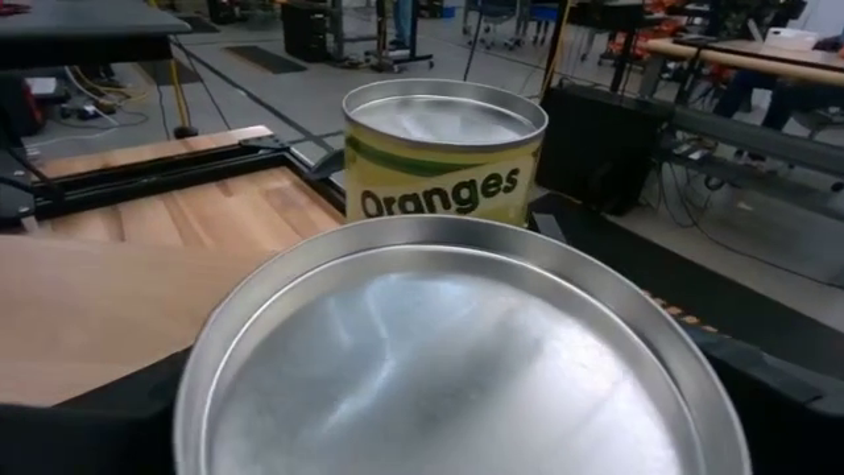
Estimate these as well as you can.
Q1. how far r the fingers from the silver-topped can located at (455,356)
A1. About 2.7 cm

